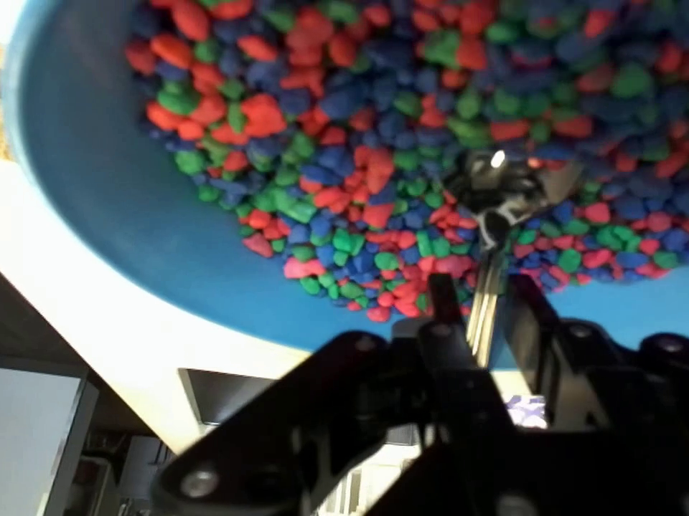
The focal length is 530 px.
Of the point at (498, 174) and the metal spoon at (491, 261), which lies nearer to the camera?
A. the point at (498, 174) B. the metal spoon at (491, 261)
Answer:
A
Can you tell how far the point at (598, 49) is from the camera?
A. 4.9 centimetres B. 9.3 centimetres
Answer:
B
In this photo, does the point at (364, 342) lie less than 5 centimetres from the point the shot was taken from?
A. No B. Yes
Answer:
A
